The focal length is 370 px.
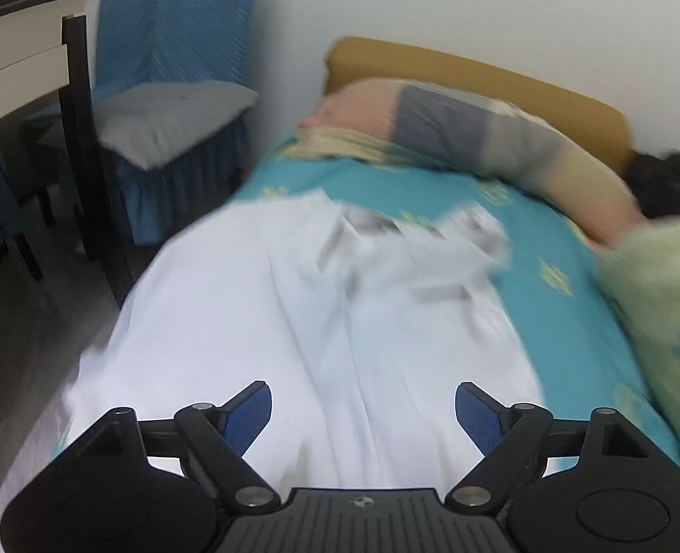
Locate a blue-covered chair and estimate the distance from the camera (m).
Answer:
[172, 101], 0.725 m

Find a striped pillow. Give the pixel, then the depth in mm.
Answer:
(486,126), 572 mm

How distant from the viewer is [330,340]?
0.270 metres

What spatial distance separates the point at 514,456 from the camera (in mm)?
69

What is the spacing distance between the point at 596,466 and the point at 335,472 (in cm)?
15.8

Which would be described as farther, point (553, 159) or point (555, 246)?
point (553, 159)

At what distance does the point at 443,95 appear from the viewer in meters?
0.600

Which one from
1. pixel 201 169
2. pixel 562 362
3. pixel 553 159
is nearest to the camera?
pixel 562 362

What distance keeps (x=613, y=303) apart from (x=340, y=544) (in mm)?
483

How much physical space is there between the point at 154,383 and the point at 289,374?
111mm

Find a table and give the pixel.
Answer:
[17,46]

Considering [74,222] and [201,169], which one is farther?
[74,222]

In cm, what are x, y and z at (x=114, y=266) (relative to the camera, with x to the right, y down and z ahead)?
(-50.5, -3.0, 72.3)

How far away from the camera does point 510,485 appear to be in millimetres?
59

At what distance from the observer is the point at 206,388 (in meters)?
0.254

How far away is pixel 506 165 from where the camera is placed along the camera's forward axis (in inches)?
22.95

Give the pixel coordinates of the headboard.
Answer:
(536,91)

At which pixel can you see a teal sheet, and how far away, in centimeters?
[551, 256], 44.5 centimeters

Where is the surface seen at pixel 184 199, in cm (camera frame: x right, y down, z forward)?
(-37.0, -18.5, 81.8)

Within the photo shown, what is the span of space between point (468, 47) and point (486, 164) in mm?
504

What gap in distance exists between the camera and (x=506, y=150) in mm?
572

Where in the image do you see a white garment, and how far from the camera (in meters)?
(271, 320), 0.291 meters

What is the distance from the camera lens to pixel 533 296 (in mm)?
377
